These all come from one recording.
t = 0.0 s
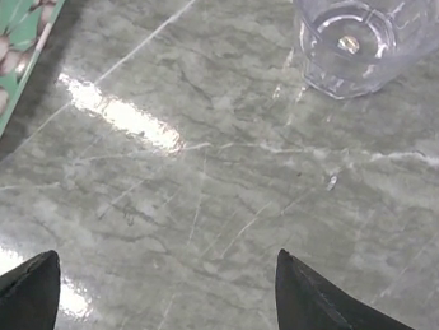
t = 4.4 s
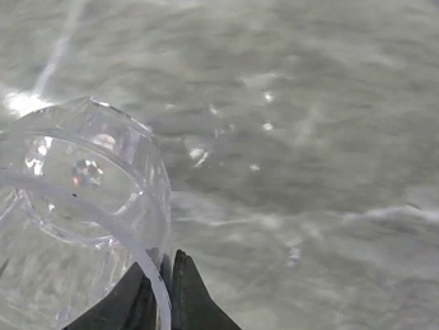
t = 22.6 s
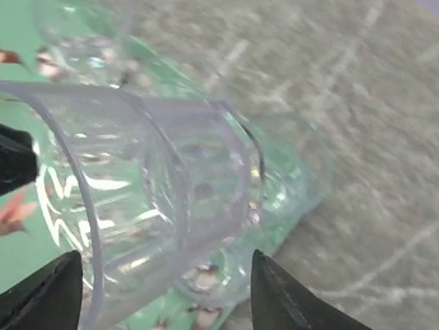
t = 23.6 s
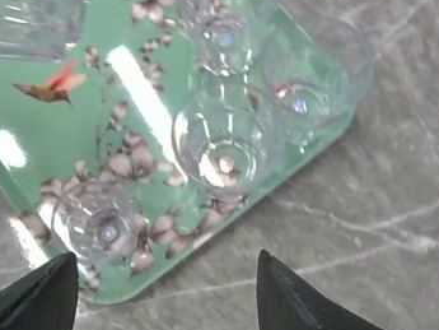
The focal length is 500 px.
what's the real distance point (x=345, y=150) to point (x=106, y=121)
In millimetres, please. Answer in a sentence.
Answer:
My estimate is 221 millimetres.
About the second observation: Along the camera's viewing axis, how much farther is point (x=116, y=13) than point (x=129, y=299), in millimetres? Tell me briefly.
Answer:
138 millimetres more distance.
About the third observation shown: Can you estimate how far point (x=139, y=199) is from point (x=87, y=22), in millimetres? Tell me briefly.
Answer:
Straight line: 413 millimetres.
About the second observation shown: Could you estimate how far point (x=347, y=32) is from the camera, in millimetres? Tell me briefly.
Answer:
211 millimetres, roughly.
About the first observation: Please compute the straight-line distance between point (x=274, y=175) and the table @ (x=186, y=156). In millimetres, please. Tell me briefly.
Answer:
Straight line: 59 millimetres.
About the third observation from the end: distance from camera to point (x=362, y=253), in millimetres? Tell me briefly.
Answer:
Roughly 231 millimetres.
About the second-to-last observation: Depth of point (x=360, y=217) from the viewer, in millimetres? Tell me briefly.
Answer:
Roughly 487 millimetres from the viewpoint.
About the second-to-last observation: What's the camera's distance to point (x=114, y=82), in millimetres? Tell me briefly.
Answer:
Maybe 492 millimetres.
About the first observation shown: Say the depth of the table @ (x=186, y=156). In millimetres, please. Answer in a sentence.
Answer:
I'd say 335 millimetres.
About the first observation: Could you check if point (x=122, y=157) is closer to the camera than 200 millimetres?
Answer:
No
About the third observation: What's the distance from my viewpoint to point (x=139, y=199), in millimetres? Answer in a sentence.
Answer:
Its depth is about 147 millimetres.
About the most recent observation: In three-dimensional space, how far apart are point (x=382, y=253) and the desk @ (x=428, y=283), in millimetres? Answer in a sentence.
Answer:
The distance is about 44 millimetres.
